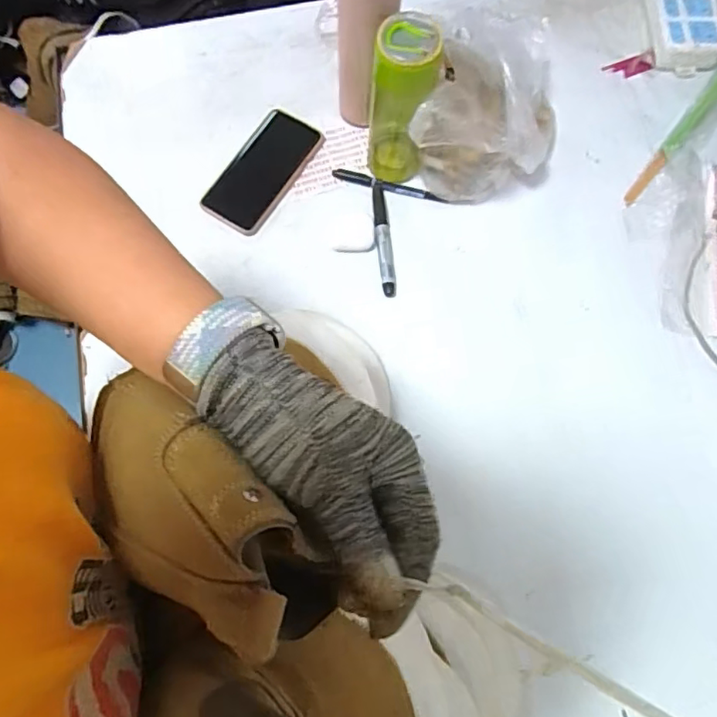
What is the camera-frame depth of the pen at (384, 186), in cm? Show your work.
Edge pixels: (331, 172), (446, 201)
Actual size across the view ≈ 14.3 cm
Size in the image = √((446 - 331)² + (201 - 172)²) = 119 px
Focal length ≈ 570 px
Depth = focal length · actual size / size in the image = 570 · 14.3 / 119 = 68.5 cm
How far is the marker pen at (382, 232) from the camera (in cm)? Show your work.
Edge pixels: (375, 180), (389, 298)
Actual size across the view ≈ 13.8 cm
Size in the image = √((389 - 375)² + (298 - 180)²) = 119 px
Depth = focal length · actual size / size in the image = 570 · 13.8 / 119 = 66.1 cm
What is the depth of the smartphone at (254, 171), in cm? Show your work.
Edge pixels: (303, 121), (225, 222)
Actual size across the view ≈ 15.6 cm
Size in the image = √((303 - 225)² + (222 - 121)²) = 128 px
Depth = focal length · actual size / size in the image = 570 · 15.6 / 128 = 69.5 cm
